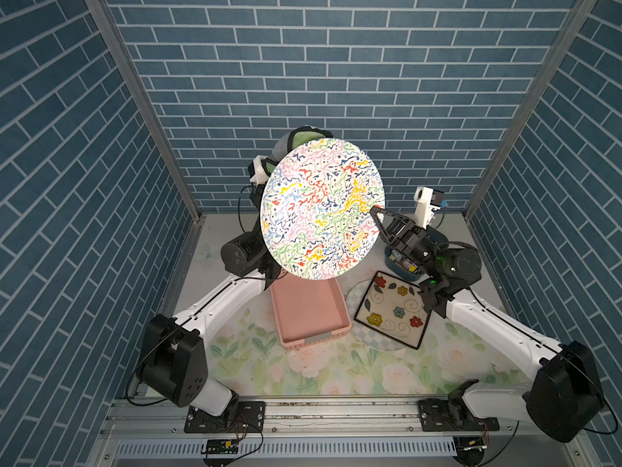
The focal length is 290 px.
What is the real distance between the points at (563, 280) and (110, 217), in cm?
123.7
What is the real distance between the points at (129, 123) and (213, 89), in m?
0.26
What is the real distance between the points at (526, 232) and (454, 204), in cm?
35.1
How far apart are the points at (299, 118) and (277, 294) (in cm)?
59.2
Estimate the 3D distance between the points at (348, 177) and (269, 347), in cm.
60.0
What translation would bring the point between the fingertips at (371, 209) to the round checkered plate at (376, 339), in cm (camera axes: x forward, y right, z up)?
31.6, 6.9, -36.9
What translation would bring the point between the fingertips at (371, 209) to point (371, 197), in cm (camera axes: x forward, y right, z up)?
-1.2, -0.4, 2.2
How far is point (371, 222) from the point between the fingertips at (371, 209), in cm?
2.6
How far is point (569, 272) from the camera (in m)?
0.77
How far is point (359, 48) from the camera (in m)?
0.79
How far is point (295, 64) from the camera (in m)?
0.82
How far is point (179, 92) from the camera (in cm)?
88.1
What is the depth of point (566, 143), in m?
0.78
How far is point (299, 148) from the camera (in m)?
0.46
